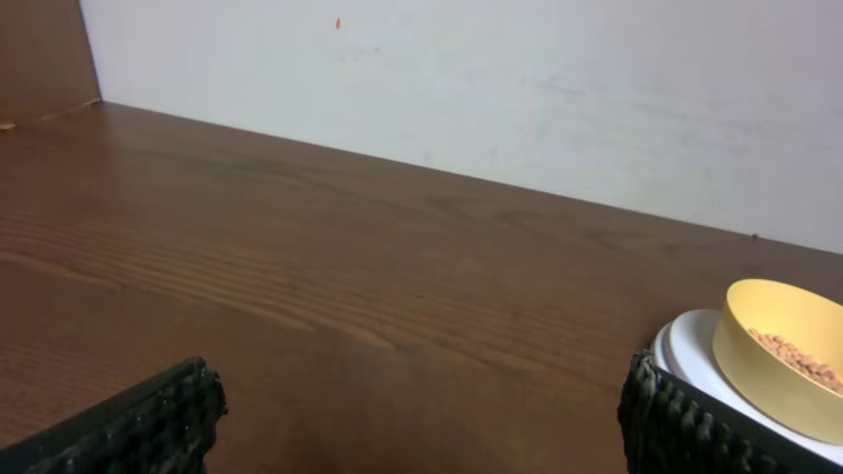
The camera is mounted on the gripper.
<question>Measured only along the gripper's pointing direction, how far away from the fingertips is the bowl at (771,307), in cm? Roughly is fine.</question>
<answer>20 centimetres</answer>
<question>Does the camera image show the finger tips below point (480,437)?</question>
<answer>no</answer>
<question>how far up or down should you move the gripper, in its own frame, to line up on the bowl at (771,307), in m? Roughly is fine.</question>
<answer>down: 0.12 metres</answer>
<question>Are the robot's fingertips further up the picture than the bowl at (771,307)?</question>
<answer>no</answer>
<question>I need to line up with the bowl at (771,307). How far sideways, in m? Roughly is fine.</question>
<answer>right: 0.27 metres</answer>
